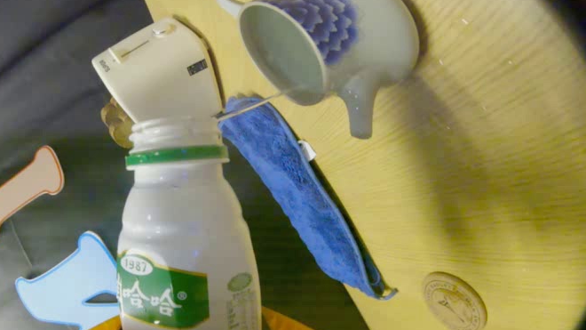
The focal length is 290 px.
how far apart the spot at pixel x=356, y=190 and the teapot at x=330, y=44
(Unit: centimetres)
23.9
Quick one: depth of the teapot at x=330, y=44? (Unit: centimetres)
10.1
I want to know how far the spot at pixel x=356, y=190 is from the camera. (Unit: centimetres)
31.9
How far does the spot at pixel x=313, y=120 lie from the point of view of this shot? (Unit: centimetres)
30.6
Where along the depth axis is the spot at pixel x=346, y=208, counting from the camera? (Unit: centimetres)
36.9
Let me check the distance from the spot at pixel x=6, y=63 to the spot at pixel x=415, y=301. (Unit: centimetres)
99.8
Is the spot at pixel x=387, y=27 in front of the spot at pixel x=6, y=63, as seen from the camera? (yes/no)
Yes.
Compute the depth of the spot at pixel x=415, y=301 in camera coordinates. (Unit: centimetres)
31.5
